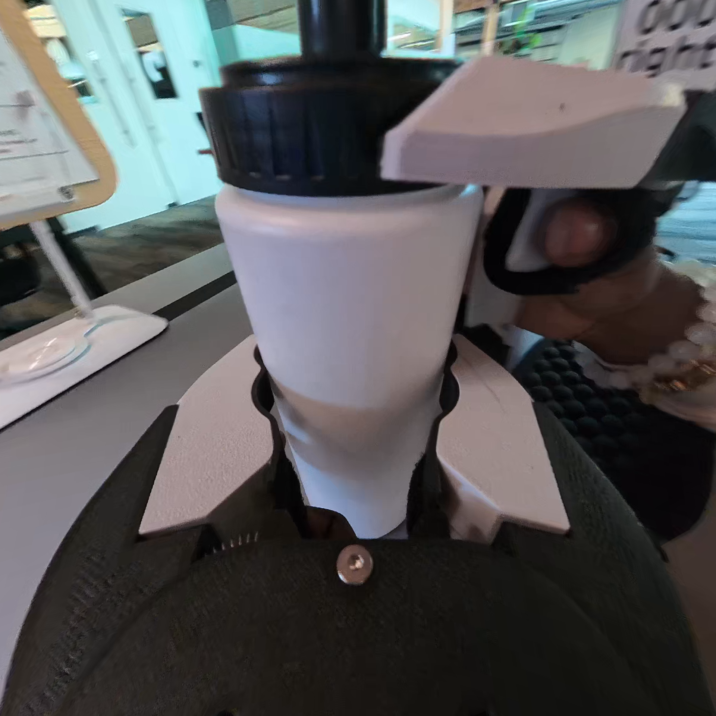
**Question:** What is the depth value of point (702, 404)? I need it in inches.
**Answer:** Point (702, 404) sits about 7.4 in away.

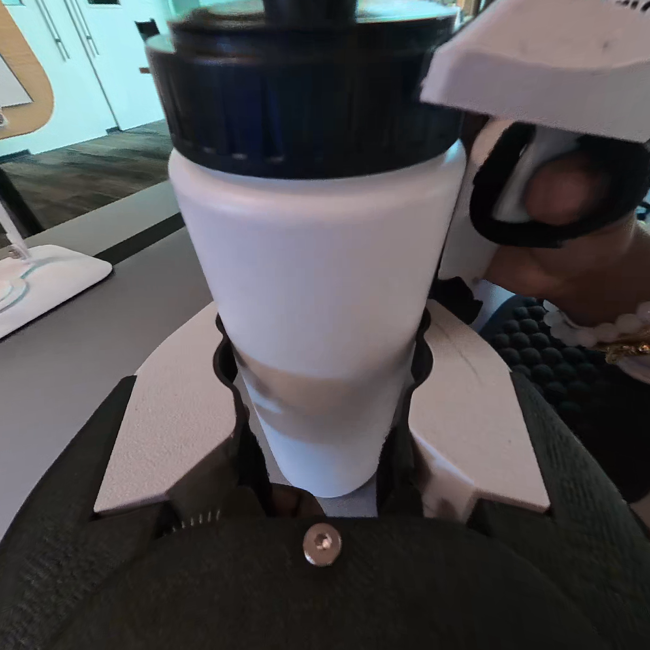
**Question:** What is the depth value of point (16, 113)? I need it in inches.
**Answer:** Point (16, 113) sits about 12.1 in away.

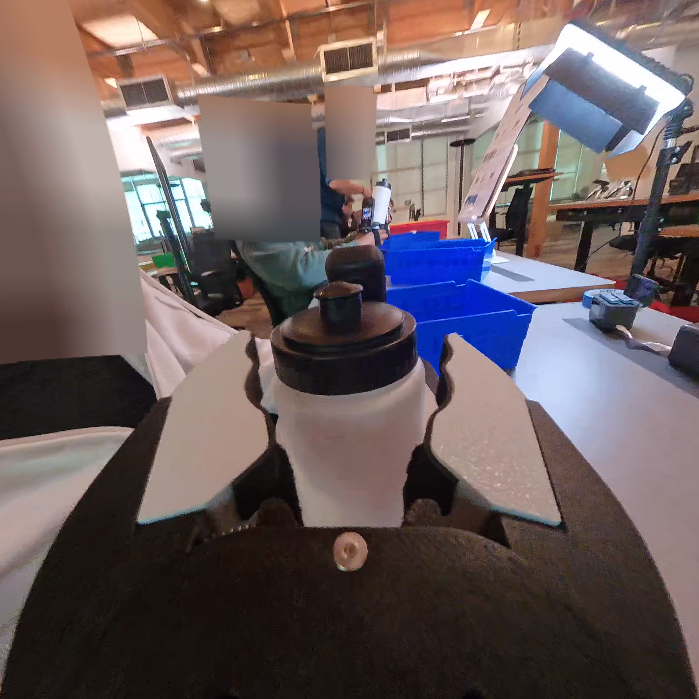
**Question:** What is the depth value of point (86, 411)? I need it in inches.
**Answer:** Point (86, 411) sits about 9.6 in away.

